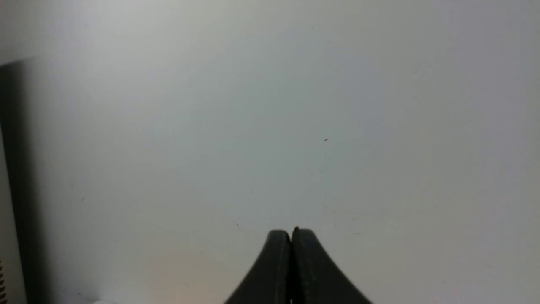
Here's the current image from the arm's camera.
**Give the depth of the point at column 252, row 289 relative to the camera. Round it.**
around 3 inches

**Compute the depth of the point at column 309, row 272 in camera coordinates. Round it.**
around 3 inches

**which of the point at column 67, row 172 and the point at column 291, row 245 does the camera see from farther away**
the point at column 67, row 172

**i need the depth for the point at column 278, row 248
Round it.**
around 4 inches

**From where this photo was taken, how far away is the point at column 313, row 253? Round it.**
around 4 inches

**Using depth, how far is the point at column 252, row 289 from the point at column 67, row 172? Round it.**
around 17 inches

